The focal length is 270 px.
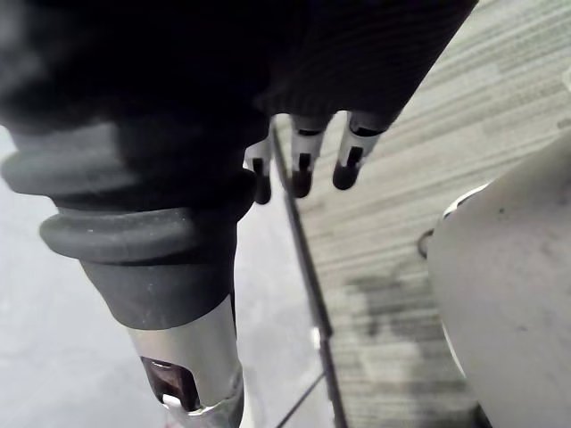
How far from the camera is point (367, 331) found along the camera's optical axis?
1.915 ft

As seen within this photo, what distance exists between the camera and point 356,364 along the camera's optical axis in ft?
1.940

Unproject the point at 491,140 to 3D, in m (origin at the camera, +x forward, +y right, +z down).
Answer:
(0.493, 0.389, -0.154)

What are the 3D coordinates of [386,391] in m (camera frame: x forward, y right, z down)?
(0.563, 0.226, 0.347)

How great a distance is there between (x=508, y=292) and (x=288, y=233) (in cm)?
48.4

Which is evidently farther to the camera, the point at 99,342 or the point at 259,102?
the point at 99,342

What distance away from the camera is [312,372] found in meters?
0.517

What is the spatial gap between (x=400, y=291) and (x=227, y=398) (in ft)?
1.810

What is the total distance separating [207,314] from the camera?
0.227ft

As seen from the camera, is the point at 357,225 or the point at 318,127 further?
the point at 357,225

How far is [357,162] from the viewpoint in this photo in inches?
6.40

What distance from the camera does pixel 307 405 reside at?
0.467 meters

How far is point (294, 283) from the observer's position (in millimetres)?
563

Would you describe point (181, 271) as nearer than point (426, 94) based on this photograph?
Yes

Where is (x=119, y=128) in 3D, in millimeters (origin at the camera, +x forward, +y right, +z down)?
(44, -26, -15)

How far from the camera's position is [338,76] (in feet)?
0.233

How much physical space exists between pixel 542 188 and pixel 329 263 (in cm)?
50.8

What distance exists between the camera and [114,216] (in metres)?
0.054

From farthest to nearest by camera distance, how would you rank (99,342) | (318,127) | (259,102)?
1. (99,342)
2. (318,127)
3. (259,102)

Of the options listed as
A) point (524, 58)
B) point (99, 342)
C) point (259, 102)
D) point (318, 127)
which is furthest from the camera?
point (524, 58)

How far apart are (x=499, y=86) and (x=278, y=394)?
65.2 cm

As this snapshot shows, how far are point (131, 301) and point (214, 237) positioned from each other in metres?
0.023

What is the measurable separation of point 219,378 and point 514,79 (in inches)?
26.34
